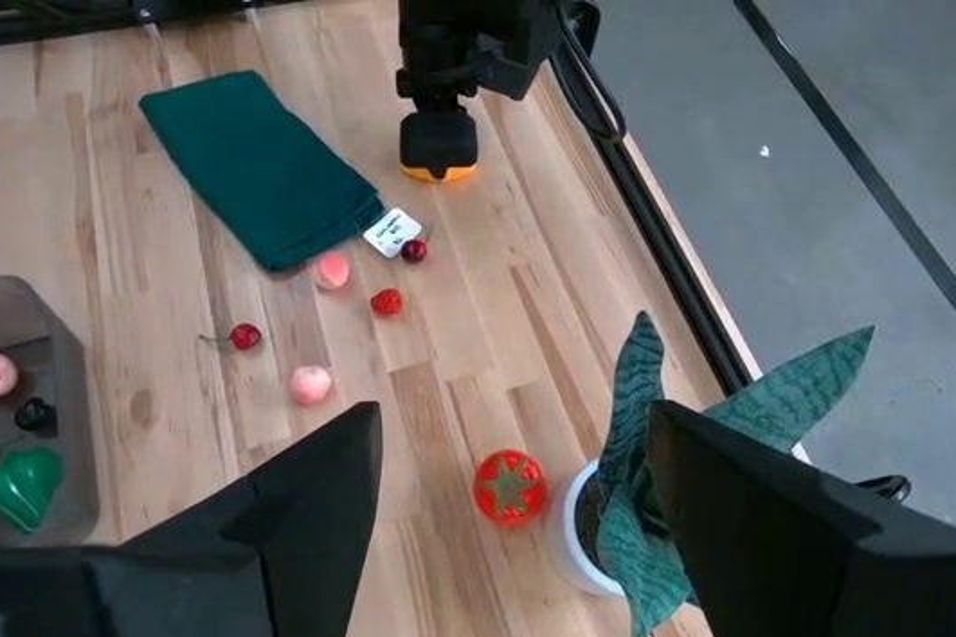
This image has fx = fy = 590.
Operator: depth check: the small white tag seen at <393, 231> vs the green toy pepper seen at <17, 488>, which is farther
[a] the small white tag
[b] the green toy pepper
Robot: [a]
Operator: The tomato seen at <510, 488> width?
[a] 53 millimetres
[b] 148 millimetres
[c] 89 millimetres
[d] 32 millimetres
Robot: [a]
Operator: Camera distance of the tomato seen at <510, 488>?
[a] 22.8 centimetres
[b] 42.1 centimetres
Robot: [b]
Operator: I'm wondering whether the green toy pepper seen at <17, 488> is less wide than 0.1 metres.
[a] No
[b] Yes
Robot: [b]
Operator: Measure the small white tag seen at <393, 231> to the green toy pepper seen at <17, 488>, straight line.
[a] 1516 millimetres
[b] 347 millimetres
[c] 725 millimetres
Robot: [b]
